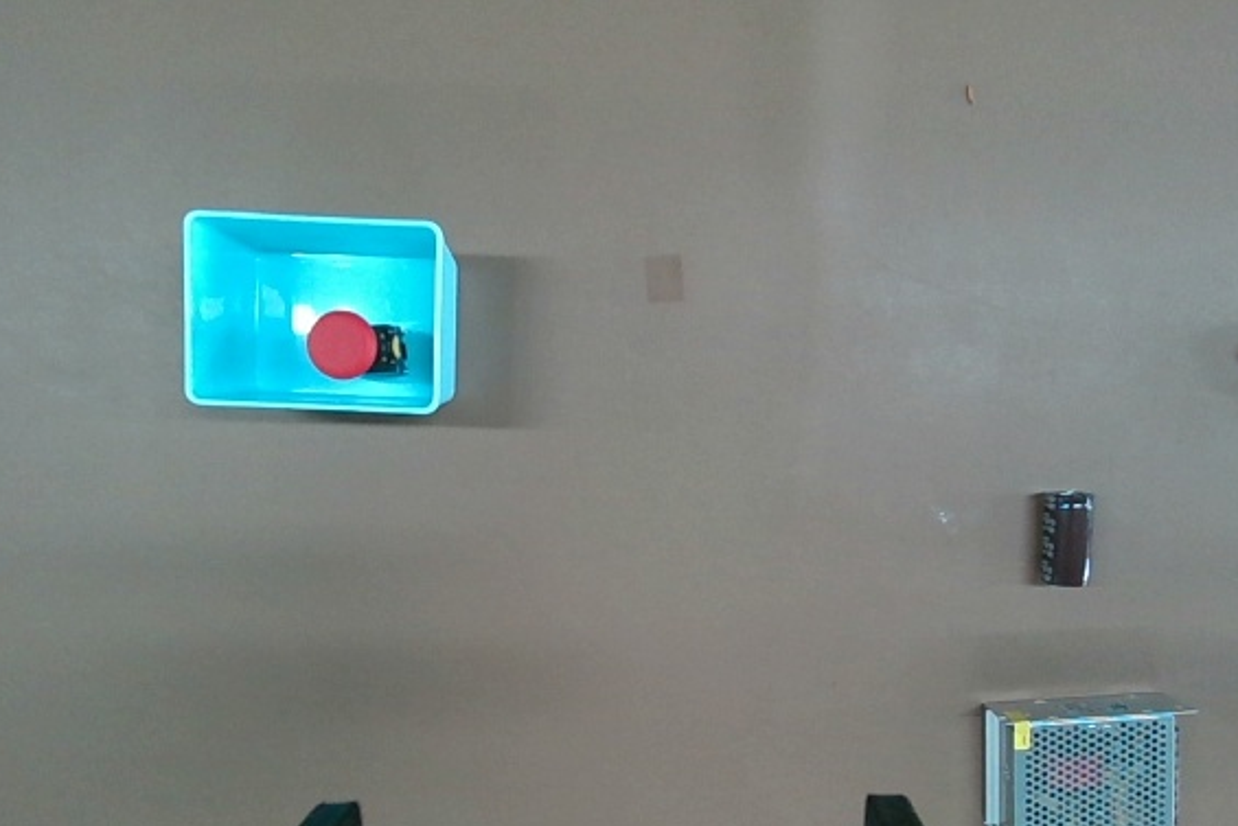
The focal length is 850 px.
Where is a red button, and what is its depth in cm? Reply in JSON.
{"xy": [342, 345], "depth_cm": 47.1}
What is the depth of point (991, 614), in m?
0.581
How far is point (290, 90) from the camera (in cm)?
53.0
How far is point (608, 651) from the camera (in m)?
0.573
